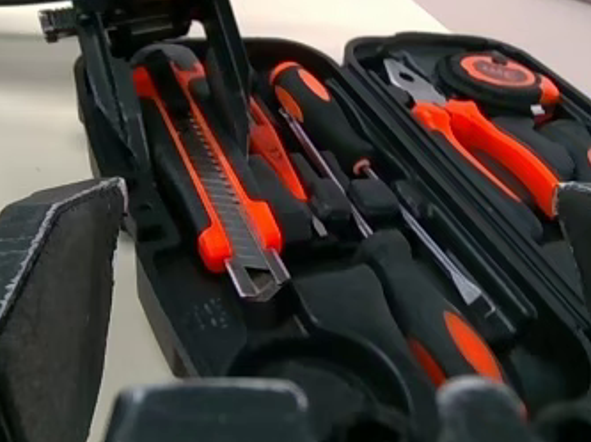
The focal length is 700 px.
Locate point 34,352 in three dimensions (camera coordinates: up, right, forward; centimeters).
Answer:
(-1.2, -2.5, 6.7)

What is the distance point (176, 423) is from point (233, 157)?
23.1cm

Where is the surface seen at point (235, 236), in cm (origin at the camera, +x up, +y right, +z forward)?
(-0.5, -2.1, 24.9)

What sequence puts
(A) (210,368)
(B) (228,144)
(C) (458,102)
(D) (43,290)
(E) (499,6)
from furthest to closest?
(E) (499,6) → (C) (458,102) → (B) (228,144) → (A) (210,368) → (D) (43,290)

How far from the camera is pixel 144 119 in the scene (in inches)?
11.22

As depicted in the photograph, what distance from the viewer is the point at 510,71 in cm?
40.7

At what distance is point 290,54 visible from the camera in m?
0.369

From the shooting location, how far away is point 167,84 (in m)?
0.301

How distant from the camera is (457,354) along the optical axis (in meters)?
0.236

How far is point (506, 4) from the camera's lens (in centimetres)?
61.6

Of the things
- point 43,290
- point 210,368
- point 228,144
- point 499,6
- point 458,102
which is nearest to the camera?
point 43,290

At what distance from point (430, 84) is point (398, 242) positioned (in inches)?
6.00

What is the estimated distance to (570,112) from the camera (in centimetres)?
39.7

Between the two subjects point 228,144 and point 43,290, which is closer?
point 43,290

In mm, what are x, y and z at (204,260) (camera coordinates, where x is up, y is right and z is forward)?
(-13, -31, 245)

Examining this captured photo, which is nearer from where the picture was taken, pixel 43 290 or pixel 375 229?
pixel 43 290

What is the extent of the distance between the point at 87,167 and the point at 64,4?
15.1 centimetres

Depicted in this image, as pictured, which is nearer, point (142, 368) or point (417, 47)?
point (142, 368)

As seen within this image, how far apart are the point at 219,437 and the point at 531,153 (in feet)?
1.046

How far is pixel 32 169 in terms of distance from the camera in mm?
302

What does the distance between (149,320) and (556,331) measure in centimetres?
14.9

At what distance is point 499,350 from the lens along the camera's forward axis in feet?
0.868

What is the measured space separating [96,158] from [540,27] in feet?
1.466
